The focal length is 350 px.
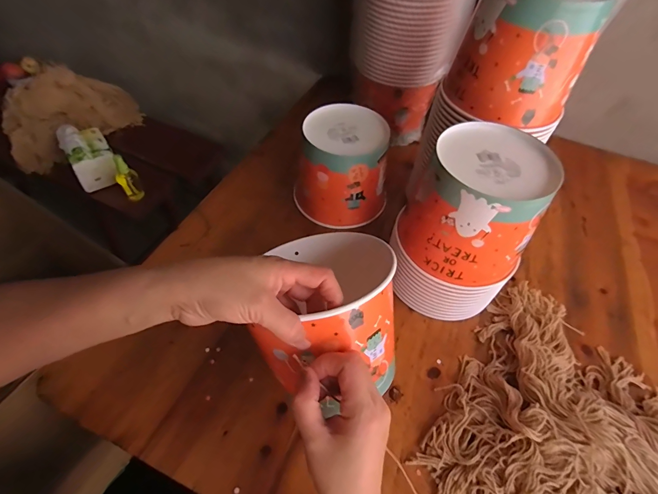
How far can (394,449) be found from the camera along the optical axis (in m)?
0.392

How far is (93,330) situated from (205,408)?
7.50 inches

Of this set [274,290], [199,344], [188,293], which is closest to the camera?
[188,293]

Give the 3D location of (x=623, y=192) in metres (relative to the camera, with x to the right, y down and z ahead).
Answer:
(0.569, -0.106, 0.678)

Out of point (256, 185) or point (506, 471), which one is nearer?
point (506, 471)

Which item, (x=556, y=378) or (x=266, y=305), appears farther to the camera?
(x=556, y=378)

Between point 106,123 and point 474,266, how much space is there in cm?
108.9

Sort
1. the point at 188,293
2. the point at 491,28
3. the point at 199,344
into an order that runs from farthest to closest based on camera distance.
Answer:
the point at 199,344 → the point at 491,28 → the point at 188,293

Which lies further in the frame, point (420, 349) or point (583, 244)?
point (583, 244)

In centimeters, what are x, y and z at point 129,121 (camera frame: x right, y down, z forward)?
(-58.8, -36.9, 103.5)

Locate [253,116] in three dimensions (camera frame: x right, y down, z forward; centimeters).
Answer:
(-22.9, -39.5, 106.2)

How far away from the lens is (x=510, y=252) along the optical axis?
39.5cm

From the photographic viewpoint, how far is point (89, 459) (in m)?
0.596

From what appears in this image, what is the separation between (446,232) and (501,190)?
2.70 inches

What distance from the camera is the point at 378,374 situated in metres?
0.344

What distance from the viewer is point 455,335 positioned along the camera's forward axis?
47.5 centimetres

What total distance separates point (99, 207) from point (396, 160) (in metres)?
0.762

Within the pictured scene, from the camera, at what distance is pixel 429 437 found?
0.393 meters

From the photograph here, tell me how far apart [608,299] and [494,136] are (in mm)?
332

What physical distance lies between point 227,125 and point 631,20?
969 millimetres

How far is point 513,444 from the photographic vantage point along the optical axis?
36.5 cm

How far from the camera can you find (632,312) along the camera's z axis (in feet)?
1.674

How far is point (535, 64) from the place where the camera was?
385mm
